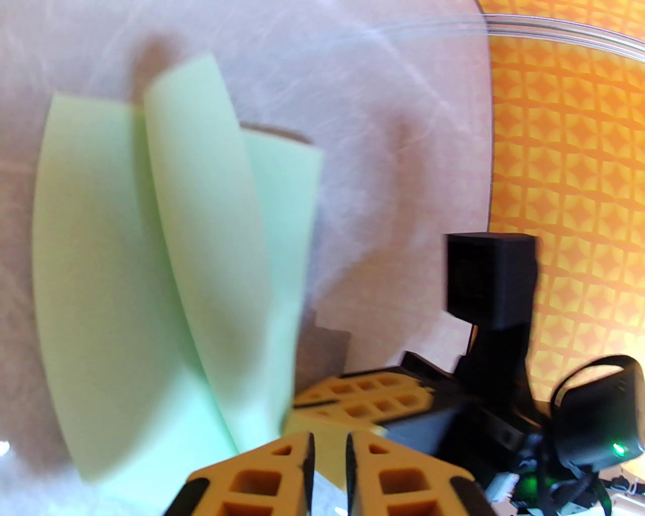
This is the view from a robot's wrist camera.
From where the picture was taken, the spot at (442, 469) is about 6 cm away.
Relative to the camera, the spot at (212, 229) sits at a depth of 8 cm.
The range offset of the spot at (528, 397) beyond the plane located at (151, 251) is 5 cm.
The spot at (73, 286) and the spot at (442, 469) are 10 cm apart.
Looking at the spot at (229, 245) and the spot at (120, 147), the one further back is the spot at (229, 245).
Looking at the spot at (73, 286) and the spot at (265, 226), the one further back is the spot at (265, 226).
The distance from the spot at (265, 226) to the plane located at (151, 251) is 4 cm.
